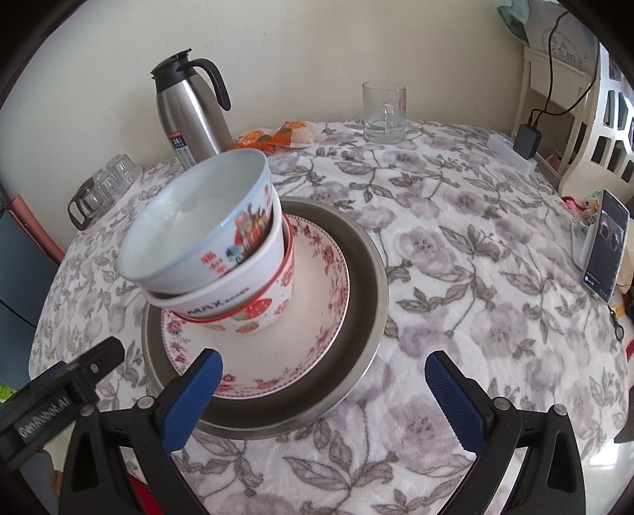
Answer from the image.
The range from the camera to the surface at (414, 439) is 16.4 centimeters.
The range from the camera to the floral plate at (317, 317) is 20.0 centimeters.
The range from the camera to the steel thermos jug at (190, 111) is 32.8 centimeters.
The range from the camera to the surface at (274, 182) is 36.9 centimeters.
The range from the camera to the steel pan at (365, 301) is 18.1 centimeters.
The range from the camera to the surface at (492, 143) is 36.0 centimeters.
